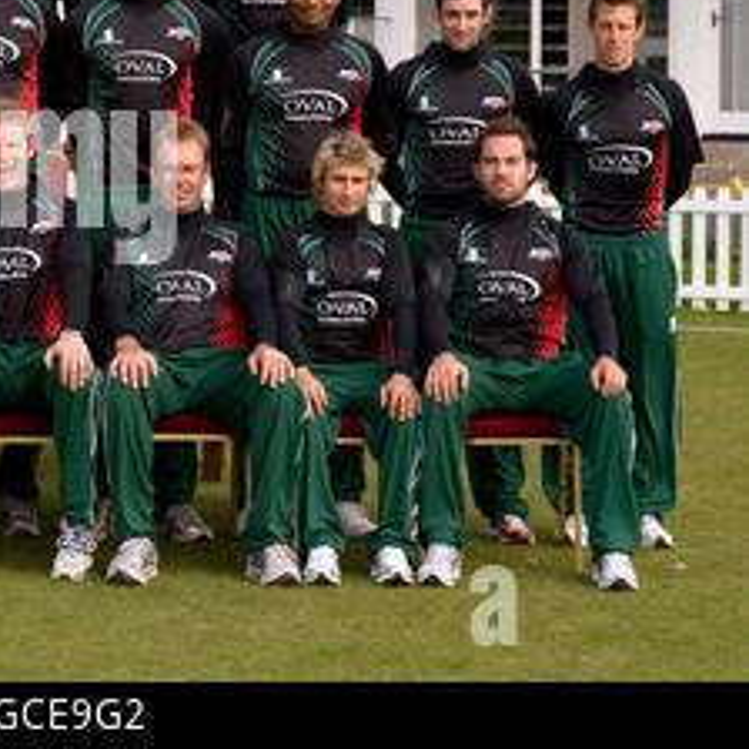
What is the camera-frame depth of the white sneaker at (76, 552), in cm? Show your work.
Opposite edges: (80, 525), (69, 581)
Actual size parallel to the image plane ≈ 19.5 cm
Apparent size = √((80 − 69)² + (581 − 525)²) = 57 px
Focal length ≈ 4830 px
Distance = focal length × actual size / apparent size = 4830 × 19.5 / 57 = 1652.4 cm
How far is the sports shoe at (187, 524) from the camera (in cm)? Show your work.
Opposite edges: (162, 527), (211, 527)
Actual size parallel to the image plane ≈ 18.6 cm
Apparent size = 211 − 162 = 49 px
Distance = focal length × actual size / apparent size = 4830 × 18.6 / 49 = 1833.4 cm
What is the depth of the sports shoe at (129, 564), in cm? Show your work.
Opposite edges: (105, 570), (159, 570)
Actual size parallel to the image plane ≈ 18.0 cm
Apparent size = 159 − 105 = 54 px
Distance = focal length × actual size / apparent size = 4830 × 18.0 / 54 = 1610.0 cm
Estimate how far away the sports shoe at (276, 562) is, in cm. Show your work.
Opposite edges: (245, 566), (300, 566)
Actual size parallel to the image plane ≈ 18.7 cm
Apparent size = 300 − 245 = 55 px
Distance = focal length × actual size / apparent size = 4830 × 18.7 / 55 = 1642.2 cm
